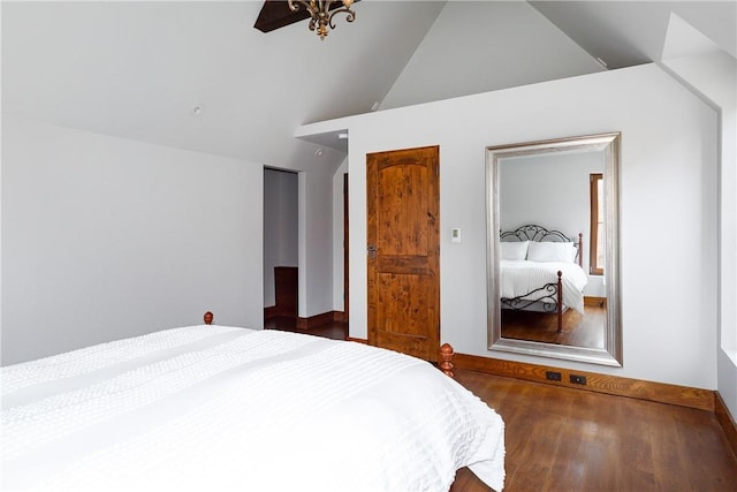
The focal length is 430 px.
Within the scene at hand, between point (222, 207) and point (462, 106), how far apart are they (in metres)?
2.53

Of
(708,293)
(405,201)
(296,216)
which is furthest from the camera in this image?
(296,216)

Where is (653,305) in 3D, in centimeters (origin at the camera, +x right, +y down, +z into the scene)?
(196, 41, 293)

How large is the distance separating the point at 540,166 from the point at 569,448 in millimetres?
2044

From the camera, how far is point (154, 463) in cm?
90

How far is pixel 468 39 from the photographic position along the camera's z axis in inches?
179

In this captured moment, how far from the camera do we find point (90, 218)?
129 inches

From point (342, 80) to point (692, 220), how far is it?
3.28m

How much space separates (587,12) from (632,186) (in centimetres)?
130

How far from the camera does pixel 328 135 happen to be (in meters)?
4.62

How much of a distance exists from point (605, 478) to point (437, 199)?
7.89ft

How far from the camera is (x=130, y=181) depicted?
11.6 feet

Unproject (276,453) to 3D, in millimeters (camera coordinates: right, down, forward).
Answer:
(-214, 485, 996)

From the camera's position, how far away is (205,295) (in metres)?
4.19

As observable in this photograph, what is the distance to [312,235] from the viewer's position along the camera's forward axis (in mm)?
5422

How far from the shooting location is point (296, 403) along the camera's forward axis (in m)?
1.19

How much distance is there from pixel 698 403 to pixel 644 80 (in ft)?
7.20

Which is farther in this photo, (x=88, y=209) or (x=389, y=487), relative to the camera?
(x=88, y=209)

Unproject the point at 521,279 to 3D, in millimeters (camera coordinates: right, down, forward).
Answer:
(1240, 271, 3457)

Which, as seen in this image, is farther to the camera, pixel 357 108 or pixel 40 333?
pixel 357 108

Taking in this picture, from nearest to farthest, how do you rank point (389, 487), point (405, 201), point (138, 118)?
point (389, 487)
point (138, 118)
point (405, 201)

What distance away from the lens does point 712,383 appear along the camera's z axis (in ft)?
9.03

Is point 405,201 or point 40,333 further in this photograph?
point 405,201
